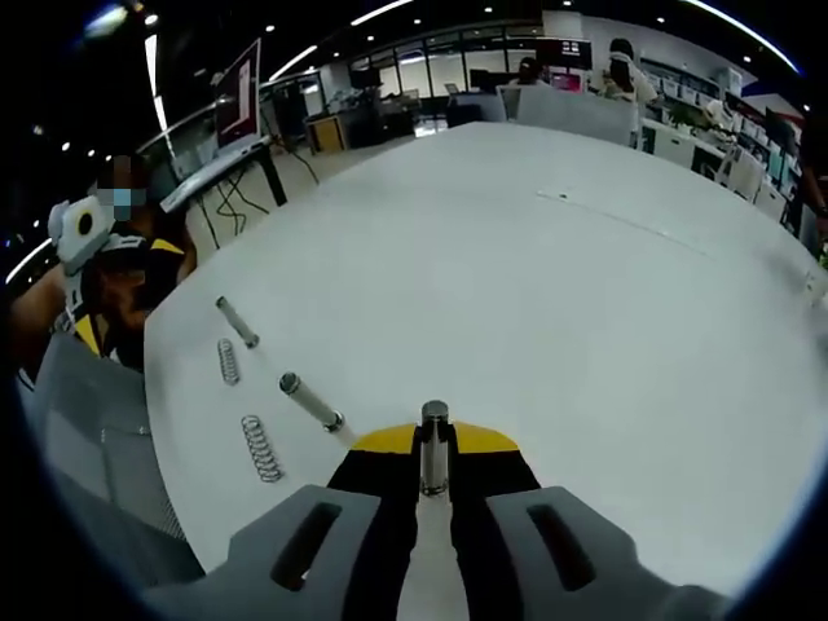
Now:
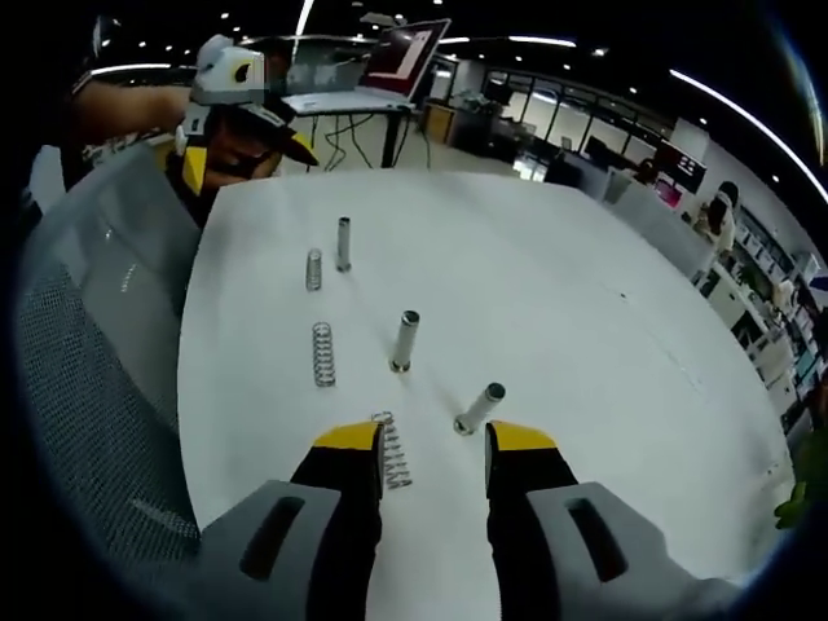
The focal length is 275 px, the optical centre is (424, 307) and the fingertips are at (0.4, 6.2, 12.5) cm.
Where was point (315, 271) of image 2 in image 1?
[227, 363]
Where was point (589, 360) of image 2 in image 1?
[555, 287]
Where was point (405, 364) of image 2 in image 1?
[335, 420]
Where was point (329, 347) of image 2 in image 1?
[263, 439]
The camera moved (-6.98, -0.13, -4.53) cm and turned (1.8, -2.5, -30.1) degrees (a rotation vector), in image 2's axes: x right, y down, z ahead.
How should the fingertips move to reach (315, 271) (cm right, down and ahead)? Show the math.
Same point in image 1: (227, 363)
Lens distortion: too large to triangulate
Estimated depth ≈ 26.0 cm
Right of the camera ≈ -11.0 cm
Down from the camera ≈ -3.7 cm
From the fingertips = (right, down, depth) - fingertips = (-11.0, -3.7, 26.0) - (0.4, 6.2, 12.5) = (-11.4, -9.9, 13.5) cm
Is that point where the fingertips would close? no
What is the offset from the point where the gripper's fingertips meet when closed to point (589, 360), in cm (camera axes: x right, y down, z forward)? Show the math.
Same point in image 1: (555, 287)
Lens distortion: too large to triangulate
Estimated depth ≈ 25.9 cm
Right of the camera ≈ 18.1 cm
Down from the camera ≈ 5.8 cm
From the fingertips = (right, down, depth) - fingertips = (18.1, 5.8, 25.9) - (0.4, 6.2, 12.5) = (17.7, -0.4, 13.4) cm
Is that point where the fingertips would close? no
